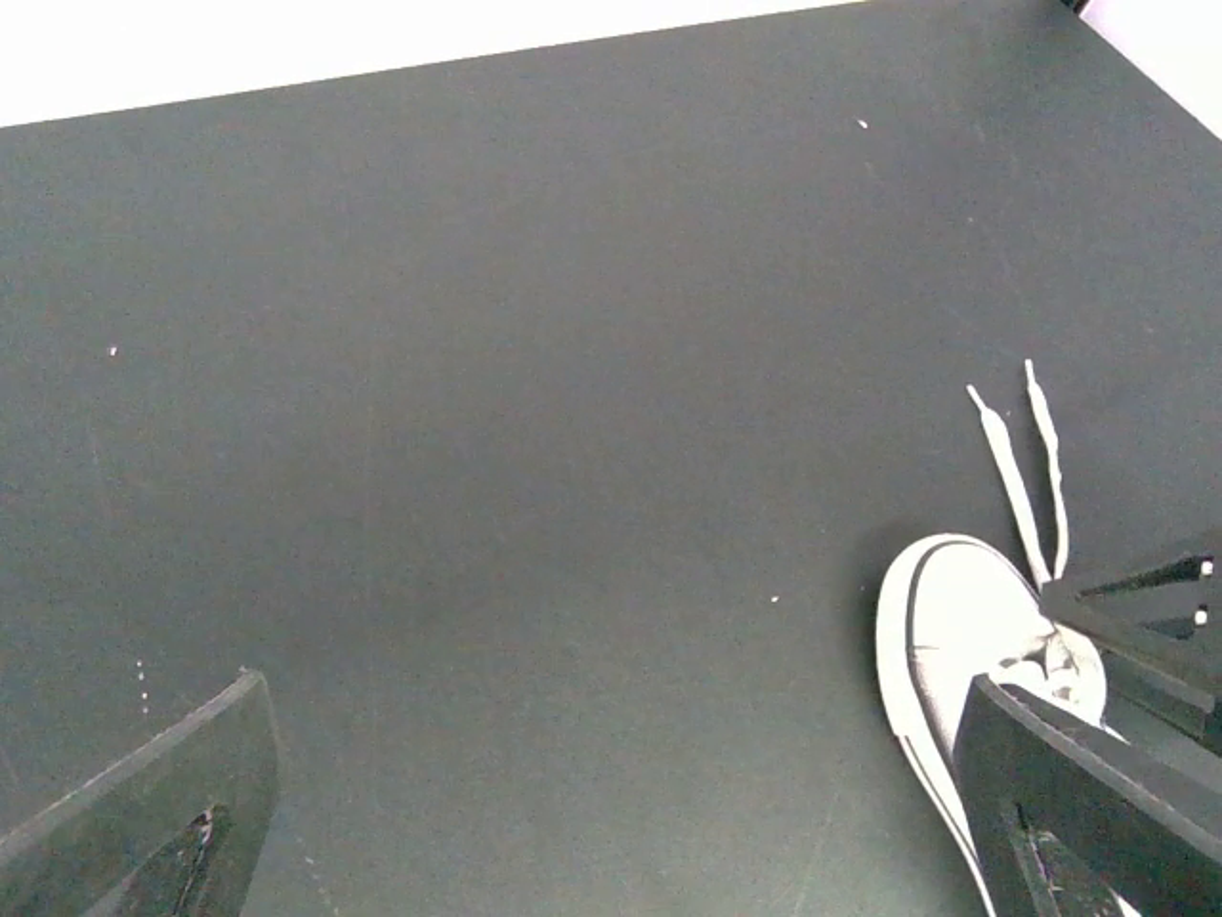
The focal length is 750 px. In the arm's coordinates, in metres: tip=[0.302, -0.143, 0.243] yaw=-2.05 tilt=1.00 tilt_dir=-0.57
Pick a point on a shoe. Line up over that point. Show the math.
Shoe: pixel (961, 619)
Spot straight below the gripper: (529, 854)
Error right in the image ≈ 0.178 m
Error up in the image ≈ 0.093 m
Image right, in the arm's axes = (cos(yaw), sin(yaw)) = (cos(-2.05), sin(-2.05)) = (-0.461, -0.887)
Image up, in the arm's axes = (-sin(yaw), cos(yaw)) = (0.887, -0.461)
Move = error right · image right + error up · image up = 0.178 · (-0.461, -0.887) + 0.093 · (0.887, -0.461) = (0.000, -0.201) m
New position = tip + move = (0.302, -0.143) + (0.000, -0.201) = (0.302, -0.344) m
Distance to move = √(0.000² + (-0.201)²) = 0.201 m
Already lined up (within 0.02 m)? 0.201 ≥ 0.02, so no
